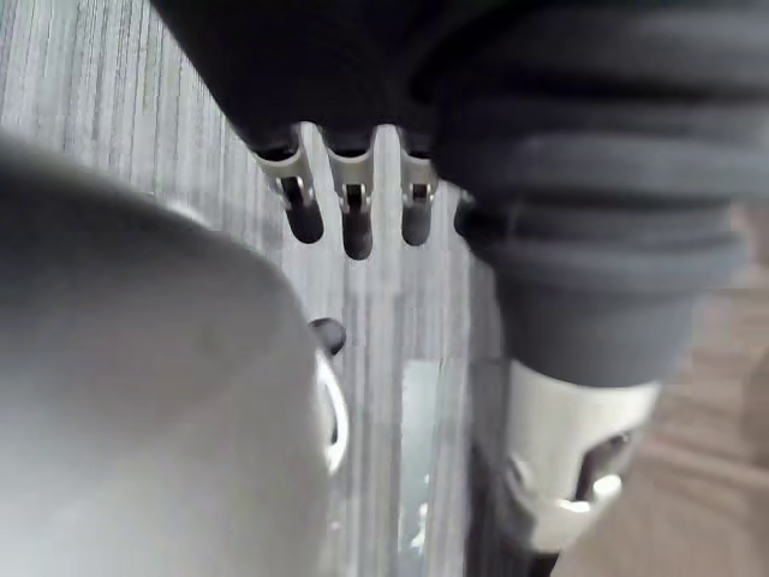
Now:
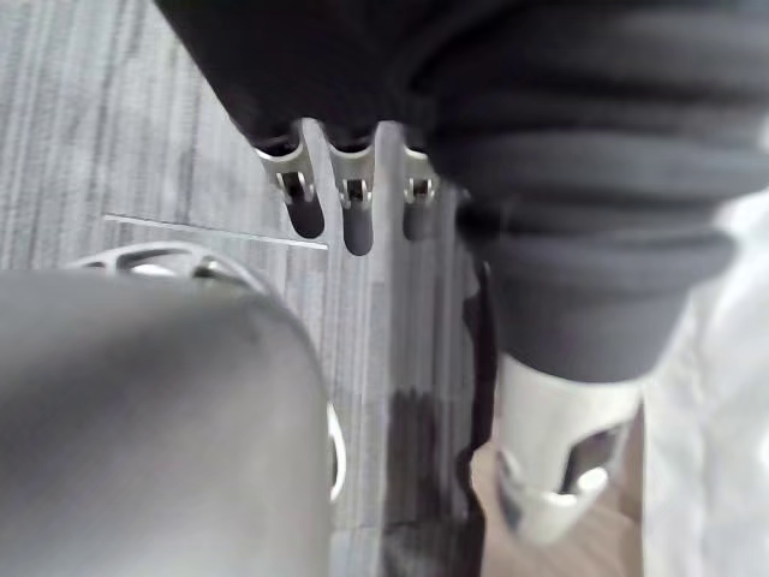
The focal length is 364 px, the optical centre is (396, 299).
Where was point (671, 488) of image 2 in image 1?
out of view
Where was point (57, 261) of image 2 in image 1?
hidden
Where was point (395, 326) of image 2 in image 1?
hidden
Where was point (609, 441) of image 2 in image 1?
on the gripper
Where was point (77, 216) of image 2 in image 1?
hidden
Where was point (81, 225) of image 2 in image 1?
hidden
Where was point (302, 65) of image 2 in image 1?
on the gripper
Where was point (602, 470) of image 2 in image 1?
on the gripper
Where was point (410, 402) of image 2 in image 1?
hidden
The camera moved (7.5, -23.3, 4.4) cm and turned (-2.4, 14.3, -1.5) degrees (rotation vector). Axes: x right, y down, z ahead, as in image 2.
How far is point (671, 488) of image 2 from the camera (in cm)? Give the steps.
In image 1: out of view, so can't triangulate
Depth by eye ~ 29.1 cm
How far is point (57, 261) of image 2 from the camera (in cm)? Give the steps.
In image 1: hidden, so can't triangulate
Depth by eye ~ 46.0 cm
